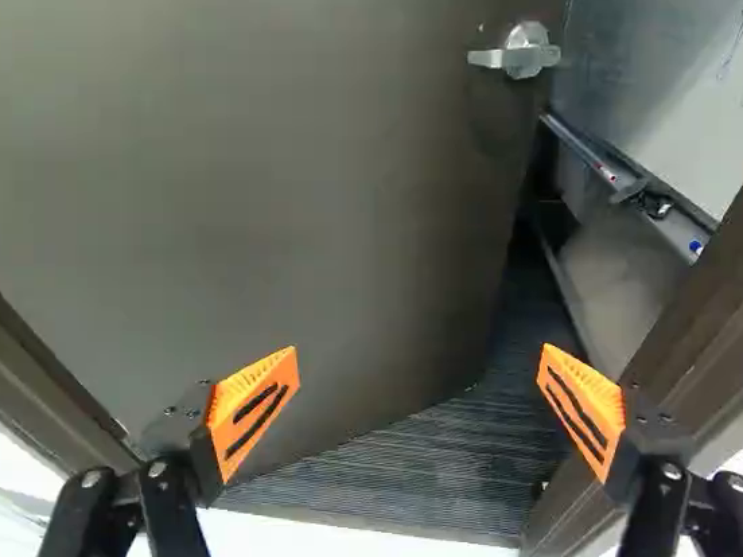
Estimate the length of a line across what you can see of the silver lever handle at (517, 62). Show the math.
Physical size ≈ 7.0 cm
Edge pixels: (505, 40), (526, 77)
Apparent size = √((526 − 505)² + (77 − 40)²) = 43 px
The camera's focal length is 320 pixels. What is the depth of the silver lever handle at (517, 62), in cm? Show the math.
Depth = focal length × physical size / apparent size = 320 × 7.0 / 43 = 52.1 cm
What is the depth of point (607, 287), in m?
1.320
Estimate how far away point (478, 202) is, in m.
0.714
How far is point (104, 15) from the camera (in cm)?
33.1
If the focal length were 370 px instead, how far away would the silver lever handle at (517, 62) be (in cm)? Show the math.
Depth = focal length × physical size / apparent size = 370 × 7.0 / 43 = 60.2 cm
